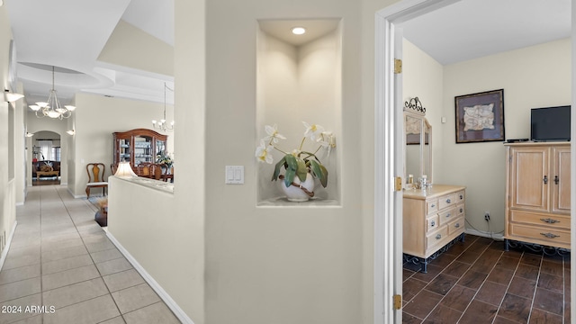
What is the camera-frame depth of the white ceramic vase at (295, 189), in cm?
178.4
